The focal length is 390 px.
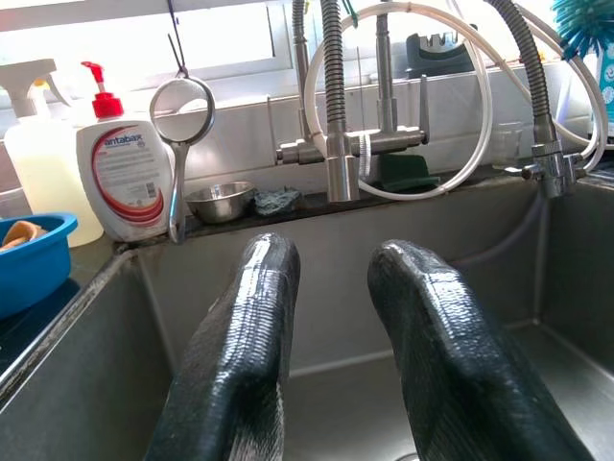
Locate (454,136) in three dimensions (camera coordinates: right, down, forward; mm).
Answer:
(193, -123, 515)

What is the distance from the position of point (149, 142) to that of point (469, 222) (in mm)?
395

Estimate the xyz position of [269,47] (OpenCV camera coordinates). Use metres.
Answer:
(-0.060, -0.255, 0.541)

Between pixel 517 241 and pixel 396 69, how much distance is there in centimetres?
28.8

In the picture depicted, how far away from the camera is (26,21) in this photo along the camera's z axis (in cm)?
42.3

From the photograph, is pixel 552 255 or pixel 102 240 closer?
pixel 102 240

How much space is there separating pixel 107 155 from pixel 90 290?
15.0 cm

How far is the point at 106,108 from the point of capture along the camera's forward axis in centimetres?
40.3

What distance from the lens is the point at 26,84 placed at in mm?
400

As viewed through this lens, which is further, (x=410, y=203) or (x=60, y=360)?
(x=410, y=203)

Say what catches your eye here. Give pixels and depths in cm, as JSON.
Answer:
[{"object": "faucet", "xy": [336, 144], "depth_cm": 27.2}]

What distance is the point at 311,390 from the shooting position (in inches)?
19.33

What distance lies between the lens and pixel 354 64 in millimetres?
476

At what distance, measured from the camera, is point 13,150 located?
40.7cm

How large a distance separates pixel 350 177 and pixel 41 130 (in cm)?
35.0

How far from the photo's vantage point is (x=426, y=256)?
0.081 meters

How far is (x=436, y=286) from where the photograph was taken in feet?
0.229

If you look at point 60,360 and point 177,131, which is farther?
point 177,131
